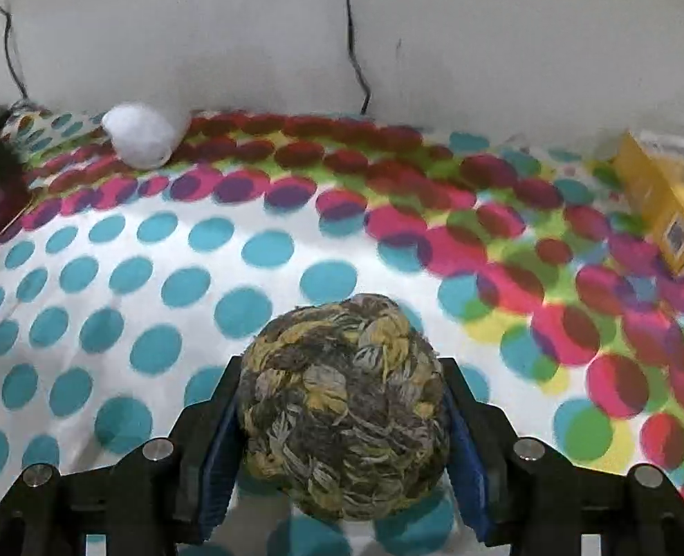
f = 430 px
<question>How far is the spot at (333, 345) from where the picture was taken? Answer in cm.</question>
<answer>8.4 centimeters.</answer>
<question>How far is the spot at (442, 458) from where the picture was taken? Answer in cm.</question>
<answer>8.4 centimeters.</answer>
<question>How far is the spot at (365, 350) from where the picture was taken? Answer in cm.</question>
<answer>8.3 centimeters.</answer>
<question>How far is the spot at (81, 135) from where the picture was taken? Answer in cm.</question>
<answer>30.4 centimeters.</answer>
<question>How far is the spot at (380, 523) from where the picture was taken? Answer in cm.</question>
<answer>11.2 centimeters.</answer>
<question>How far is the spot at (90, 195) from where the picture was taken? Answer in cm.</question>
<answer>24.0 centimeters.</answer>
